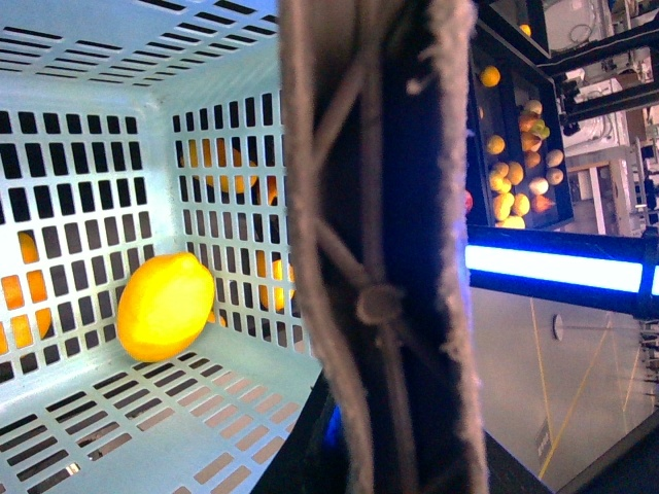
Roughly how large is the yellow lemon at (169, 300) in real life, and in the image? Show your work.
True span: about 8.1 cm
Edges: (123, 347), (204, 266)
Apparent span = sqrt((204 - 123)^2 + (347 - 266)^2) = 115 px
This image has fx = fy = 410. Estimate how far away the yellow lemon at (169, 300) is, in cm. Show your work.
Distance from the camera = focal length * true span / apparent span = 410 * 8.1 / 115 = 28.9 cm
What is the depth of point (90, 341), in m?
0.297
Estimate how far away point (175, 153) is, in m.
0.318
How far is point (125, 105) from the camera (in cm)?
29.9
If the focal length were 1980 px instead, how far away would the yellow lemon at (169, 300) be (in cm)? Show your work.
Distance from the camera = focal length * true span / apparent span = 1980 * 8.1 / 115 = 139.5 cm
